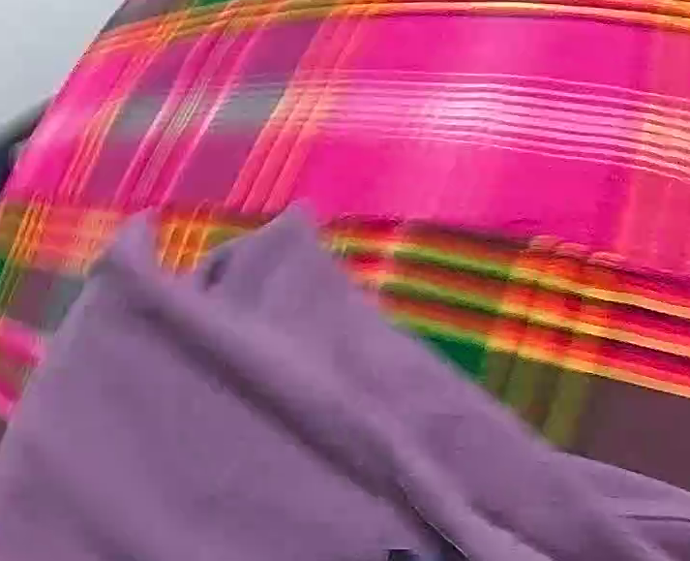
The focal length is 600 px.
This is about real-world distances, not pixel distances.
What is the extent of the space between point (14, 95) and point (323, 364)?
1.125 m

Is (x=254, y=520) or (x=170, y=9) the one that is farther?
(x=170, y=9)

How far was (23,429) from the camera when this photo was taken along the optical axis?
0.620ft

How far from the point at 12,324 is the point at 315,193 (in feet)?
0.608

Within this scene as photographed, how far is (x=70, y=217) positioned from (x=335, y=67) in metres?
0.154

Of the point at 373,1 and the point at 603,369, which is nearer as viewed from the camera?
the point at 603,369

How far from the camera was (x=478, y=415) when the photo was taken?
0.132 m

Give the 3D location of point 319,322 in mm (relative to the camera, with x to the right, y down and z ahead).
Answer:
(-7, 12, 170)

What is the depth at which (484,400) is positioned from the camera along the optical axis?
0.139 metres

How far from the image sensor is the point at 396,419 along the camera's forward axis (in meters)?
0.135

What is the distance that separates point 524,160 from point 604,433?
3.53 inches

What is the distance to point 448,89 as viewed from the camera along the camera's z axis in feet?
0.686

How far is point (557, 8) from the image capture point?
0.207 metres

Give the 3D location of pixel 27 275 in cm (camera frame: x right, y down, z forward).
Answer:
(-17.1, -1.1, 29.1)

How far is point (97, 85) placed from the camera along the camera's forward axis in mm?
342

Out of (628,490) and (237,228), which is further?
(237,228)

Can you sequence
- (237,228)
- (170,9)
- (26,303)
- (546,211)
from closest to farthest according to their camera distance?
(546,211) < (237,228) < (26,303) < (170,9)

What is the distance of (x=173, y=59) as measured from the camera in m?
0.309

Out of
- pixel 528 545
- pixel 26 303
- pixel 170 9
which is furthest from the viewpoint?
pixel 170 9

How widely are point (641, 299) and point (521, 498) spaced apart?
2.66 inches

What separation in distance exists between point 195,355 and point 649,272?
0.130 metres

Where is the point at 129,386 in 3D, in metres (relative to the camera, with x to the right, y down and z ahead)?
(-0.069, 0.030, 0.179)

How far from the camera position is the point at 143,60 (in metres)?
0.327
